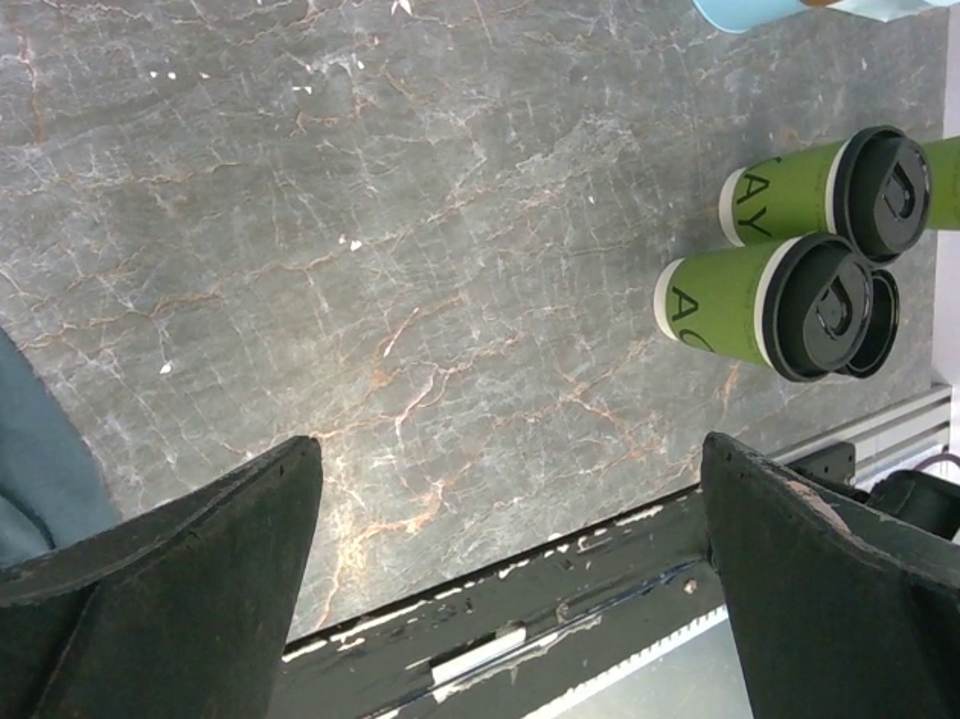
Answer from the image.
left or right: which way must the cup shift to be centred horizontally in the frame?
Left.
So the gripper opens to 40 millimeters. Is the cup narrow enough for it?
No.
